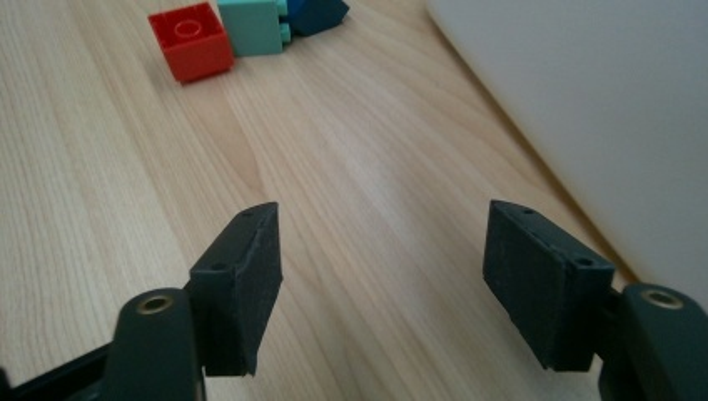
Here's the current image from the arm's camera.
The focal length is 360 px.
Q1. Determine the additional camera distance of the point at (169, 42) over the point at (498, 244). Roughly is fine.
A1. 9cm

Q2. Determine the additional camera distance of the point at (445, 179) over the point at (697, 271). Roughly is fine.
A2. 5cm

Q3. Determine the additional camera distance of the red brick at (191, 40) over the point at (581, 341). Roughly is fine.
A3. 11cm

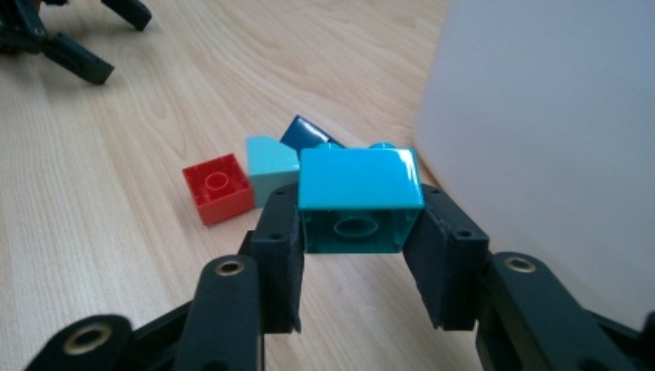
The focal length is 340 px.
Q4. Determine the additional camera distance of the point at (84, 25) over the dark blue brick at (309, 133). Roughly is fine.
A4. 12cm

